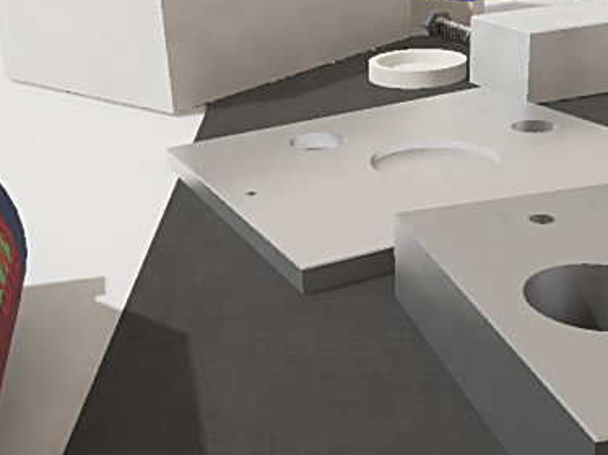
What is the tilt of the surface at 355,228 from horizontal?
about 0 degrees
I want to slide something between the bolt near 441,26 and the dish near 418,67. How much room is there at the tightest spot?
about 3.9 centimeters
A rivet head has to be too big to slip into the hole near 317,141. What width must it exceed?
about 2.3 centimeters
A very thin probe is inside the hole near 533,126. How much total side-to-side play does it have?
about 1.7 centimeters
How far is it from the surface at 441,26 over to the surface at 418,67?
about 8.2 centimeters
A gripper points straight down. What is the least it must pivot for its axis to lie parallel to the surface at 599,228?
about 90 degrees
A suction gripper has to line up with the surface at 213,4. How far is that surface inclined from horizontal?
about 90 degrees
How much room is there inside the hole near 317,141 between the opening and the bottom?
about 0.6 centimeters
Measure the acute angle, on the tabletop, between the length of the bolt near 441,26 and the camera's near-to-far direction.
about 14 degrees
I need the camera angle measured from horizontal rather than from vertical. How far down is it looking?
about 23 degrees
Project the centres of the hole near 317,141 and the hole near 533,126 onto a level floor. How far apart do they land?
about 8.6 centimeters
